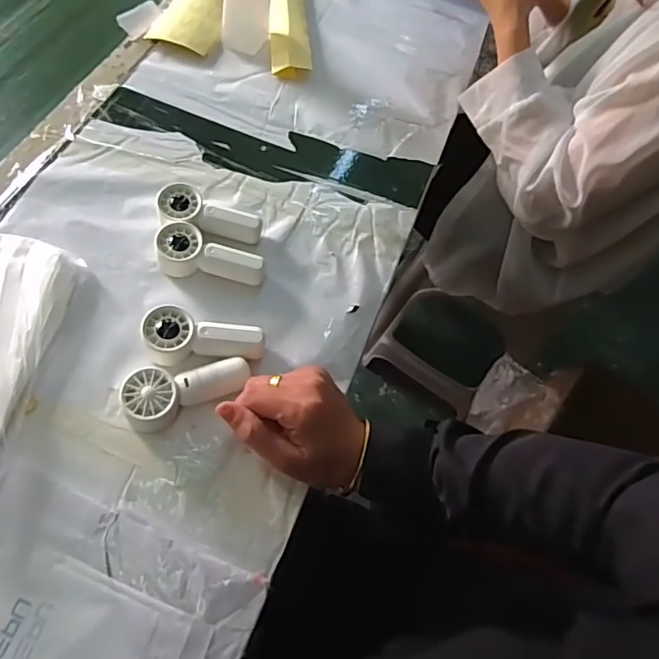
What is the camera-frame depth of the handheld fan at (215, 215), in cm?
55.6
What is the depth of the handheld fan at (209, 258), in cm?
53.1
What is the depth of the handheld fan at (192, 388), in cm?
46.3
